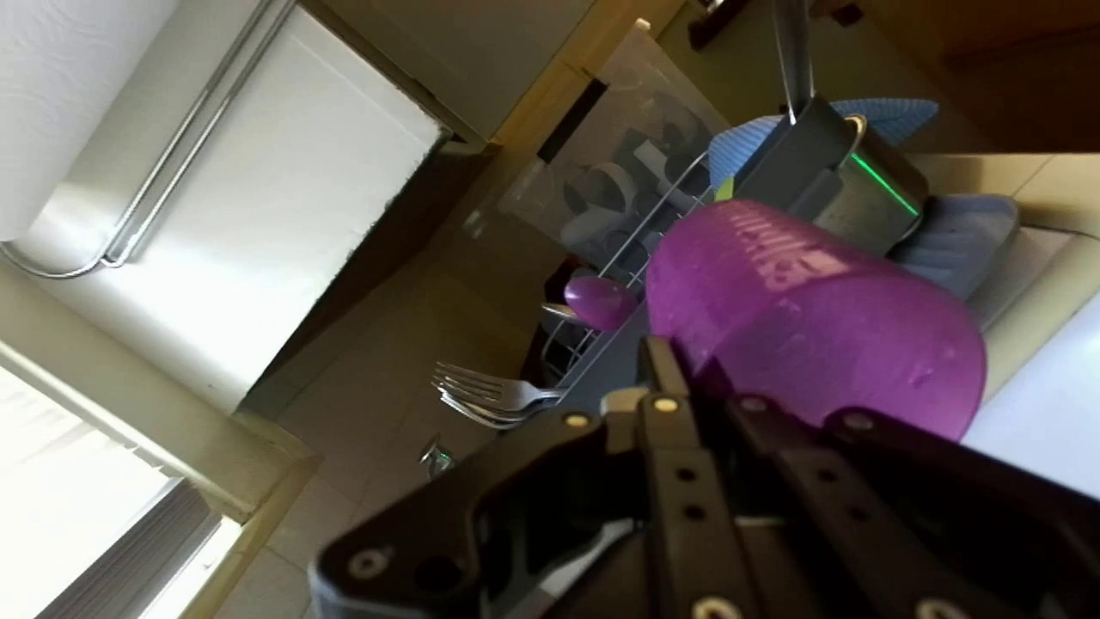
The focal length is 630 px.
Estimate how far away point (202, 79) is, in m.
0.480
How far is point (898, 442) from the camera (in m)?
0.113
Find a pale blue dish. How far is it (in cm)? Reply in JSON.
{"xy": [898, 121], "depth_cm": 53.8}
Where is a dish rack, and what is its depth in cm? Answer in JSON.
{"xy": [611, 357], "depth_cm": 41.6}
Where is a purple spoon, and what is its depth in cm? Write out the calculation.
Location: (602, 303)
Endpoints: (574, 277), (622, 322)
Size in pixels = √((622 - 574)² + (322 - 277)²) = 66 px
Real size ≈ 4.4 cm
Distance = focal length · real size / size in pixels = 630 · 4.4 / 66 = 42.0 cm
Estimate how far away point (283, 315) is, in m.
0.536
